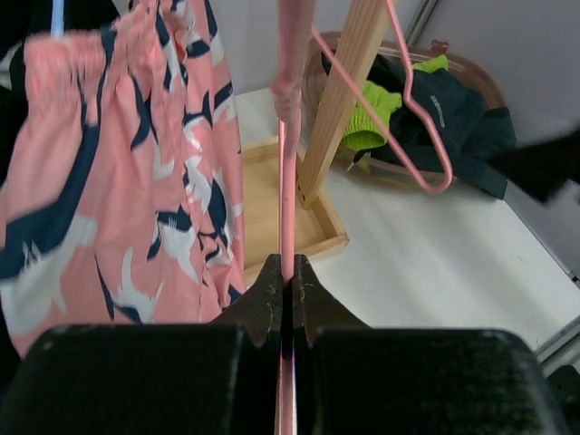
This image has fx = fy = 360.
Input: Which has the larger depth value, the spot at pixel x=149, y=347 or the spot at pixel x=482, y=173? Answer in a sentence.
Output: The spot at pixel x=482, y=173 is further.
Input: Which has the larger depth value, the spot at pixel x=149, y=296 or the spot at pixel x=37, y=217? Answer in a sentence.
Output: The spot at pixel x=149, y=296 is further.
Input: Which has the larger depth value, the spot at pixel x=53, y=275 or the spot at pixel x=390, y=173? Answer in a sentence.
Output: The spot at pixel x=390, y=173 is further.
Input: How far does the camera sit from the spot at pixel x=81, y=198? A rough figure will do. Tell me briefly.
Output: Somewhere near 16 cm.
